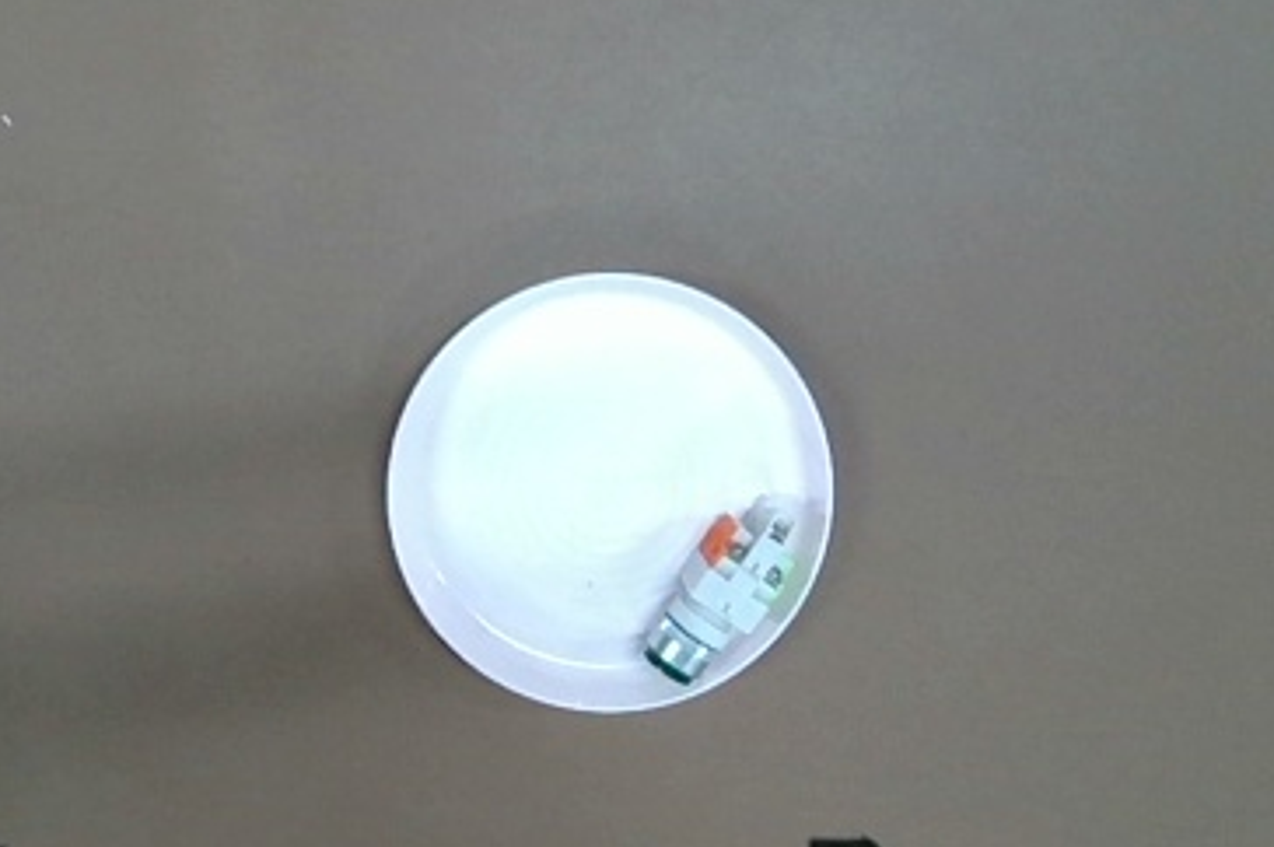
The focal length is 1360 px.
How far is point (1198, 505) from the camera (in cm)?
57.2
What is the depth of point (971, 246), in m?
0.56
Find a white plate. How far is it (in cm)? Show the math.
Location: (610, 407)
Edges: (390, 493), (831, 493)
Size in pixels = 831 − 390 = 441 px
True size ≈ 18.3 cm
Distance = focal length × true size / size in pixels = 1360 × 18.3 / 441 = 56.4 cm
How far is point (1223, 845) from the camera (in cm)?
58.7
